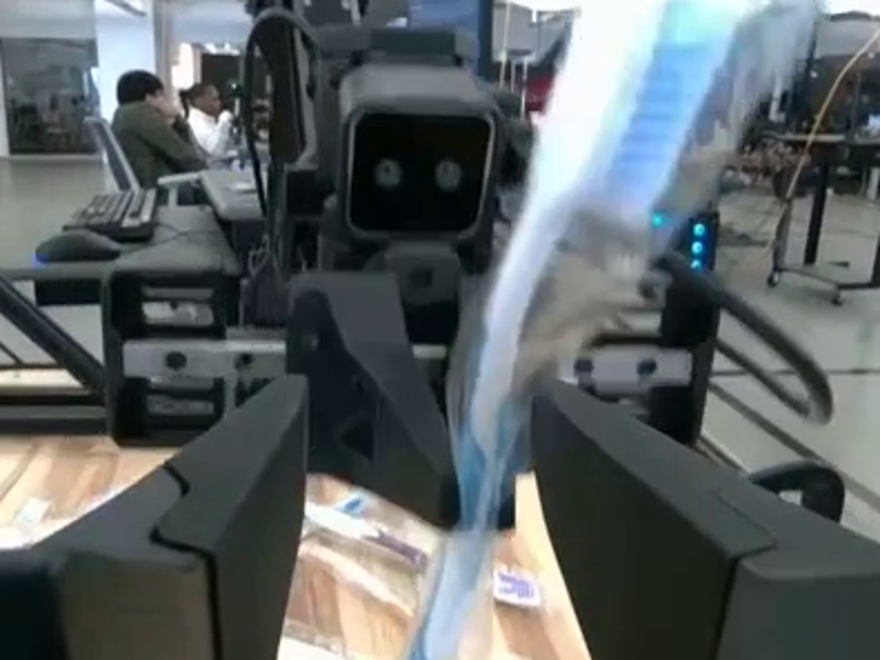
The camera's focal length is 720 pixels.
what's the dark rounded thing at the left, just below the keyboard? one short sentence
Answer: It's a black computer mouse.
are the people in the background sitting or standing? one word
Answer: Sitting
What's the planar correction from the current tool axis to the wrapped toothbrush seen at [596, 194]?
Answer: Right by 2.1 cm, up by 3.4 cm.
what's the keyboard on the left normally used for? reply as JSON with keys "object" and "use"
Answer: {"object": "keyboard", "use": "typing input into a computer"}
